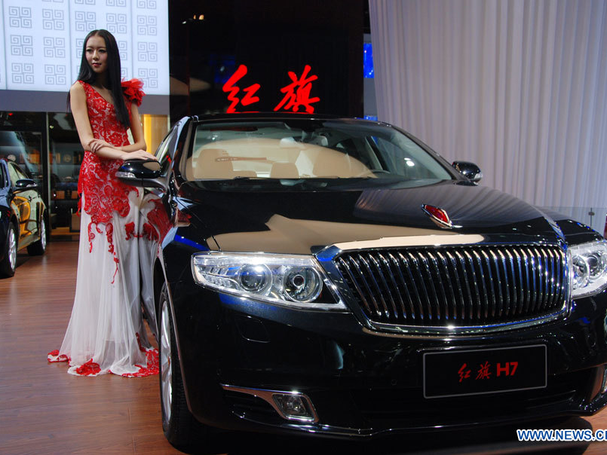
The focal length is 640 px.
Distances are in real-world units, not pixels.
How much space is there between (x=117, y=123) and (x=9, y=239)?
343 cm

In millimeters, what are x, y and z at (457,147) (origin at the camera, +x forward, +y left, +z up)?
(5194, -1250, 653)

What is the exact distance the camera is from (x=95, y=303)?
3065 millimetres

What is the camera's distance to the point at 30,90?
339 inches

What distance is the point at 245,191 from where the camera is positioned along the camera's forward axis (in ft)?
7.02

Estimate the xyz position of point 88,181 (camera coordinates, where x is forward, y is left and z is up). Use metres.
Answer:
(3.05, 1.03, 0.22)

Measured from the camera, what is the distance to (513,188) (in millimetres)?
5121

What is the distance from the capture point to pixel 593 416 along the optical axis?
2.37 meters

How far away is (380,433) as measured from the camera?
159 centimetres

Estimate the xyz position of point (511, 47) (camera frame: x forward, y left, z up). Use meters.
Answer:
(5.03, -1.64, 1.42)

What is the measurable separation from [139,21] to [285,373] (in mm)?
8239

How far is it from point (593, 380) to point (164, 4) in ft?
27.8

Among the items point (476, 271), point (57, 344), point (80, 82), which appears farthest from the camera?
point (57, 344)

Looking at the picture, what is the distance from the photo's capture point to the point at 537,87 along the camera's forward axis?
16.6ft

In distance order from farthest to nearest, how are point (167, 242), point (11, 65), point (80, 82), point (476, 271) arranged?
point (11, 65) > point (80, 82) > point (167, 242) > point (476, 271)

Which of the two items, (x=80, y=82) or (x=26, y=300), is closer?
(x=80, y=82)

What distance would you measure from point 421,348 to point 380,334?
111 millimetres

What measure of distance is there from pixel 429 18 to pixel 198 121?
3.10 meters

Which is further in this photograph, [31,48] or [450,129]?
[31,48]

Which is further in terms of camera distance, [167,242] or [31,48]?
[31,48]

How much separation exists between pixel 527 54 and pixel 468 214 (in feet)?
11.8

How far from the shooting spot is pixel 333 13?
7364 mm

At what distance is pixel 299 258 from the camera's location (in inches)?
64.0
